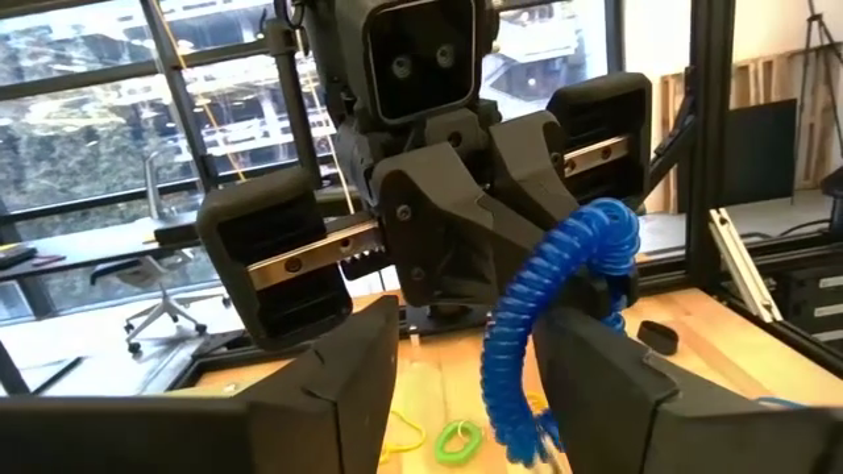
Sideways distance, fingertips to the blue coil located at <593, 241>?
Right: 1.1 in
